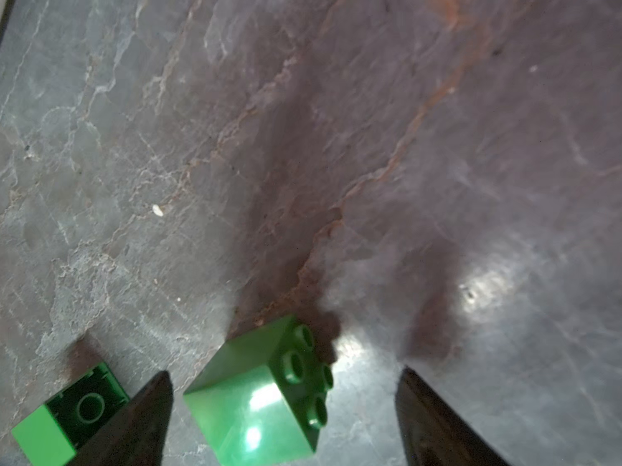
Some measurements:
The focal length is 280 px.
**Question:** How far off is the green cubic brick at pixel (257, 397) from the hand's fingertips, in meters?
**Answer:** 0.008 meters

